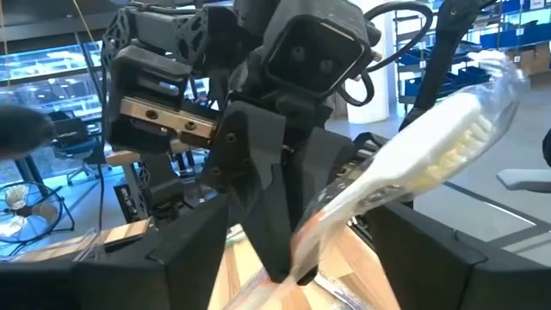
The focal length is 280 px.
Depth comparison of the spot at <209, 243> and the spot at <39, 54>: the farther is the spot at <39, 54>.
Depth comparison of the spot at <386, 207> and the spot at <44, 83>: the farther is the spot at <44, 83>.
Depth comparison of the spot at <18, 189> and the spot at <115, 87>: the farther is the spot at <18, 189>.
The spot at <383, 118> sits 441 centimetres from the camera.
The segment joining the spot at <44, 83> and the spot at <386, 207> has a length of 480 centimetres.
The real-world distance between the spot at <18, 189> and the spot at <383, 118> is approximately 462 centimetres.
